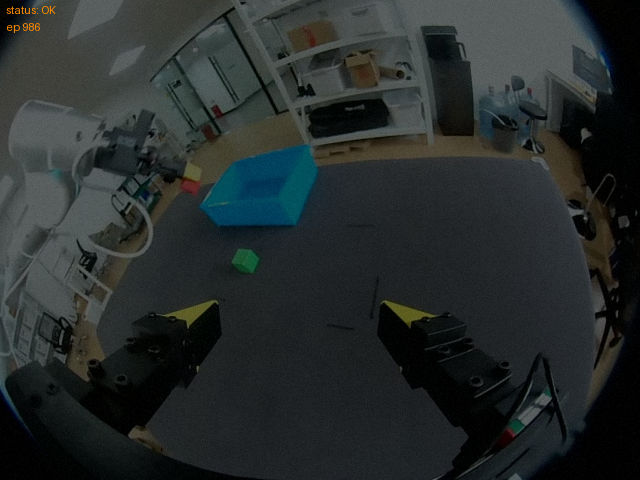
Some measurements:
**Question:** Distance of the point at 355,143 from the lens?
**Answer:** 177.5 centimeters

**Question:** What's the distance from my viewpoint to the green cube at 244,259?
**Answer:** 35.1 centimeters

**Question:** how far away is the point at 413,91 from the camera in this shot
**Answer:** 140.5 centimeters

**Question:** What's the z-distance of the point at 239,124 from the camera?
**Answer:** 361.0 centimeters

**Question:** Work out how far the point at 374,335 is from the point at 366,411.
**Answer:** 9.4 centimeters

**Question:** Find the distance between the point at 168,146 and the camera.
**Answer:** 352.1 centimeters

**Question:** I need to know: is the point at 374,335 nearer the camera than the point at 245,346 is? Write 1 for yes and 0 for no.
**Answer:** 1

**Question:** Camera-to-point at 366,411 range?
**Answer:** 18.4 centimeters

